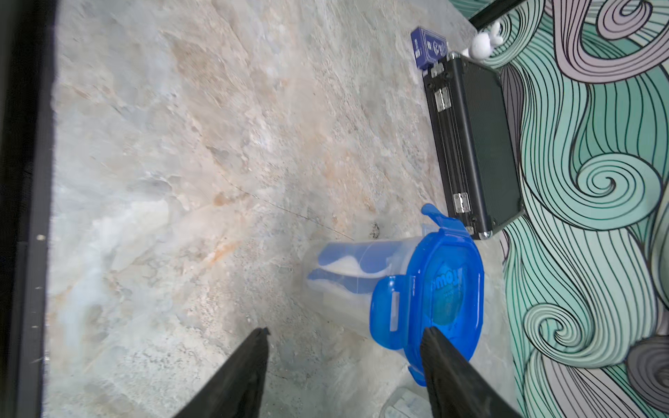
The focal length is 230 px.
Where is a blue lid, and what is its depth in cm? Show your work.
Location: (437, 293)
Edges: (404, 353), (472, 239)
Span in the image = √((472 − 404)² + (353 − 239)²) = 133 px
True span ≈ 8.5 cm
Distance from the camera = focal length × true span ÷ span in the image = 230 × 8.5 ÷ 133 = 14.7 cm
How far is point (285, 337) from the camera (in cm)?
23.5
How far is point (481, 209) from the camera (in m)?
0.393
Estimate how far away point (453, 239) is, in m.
0.151
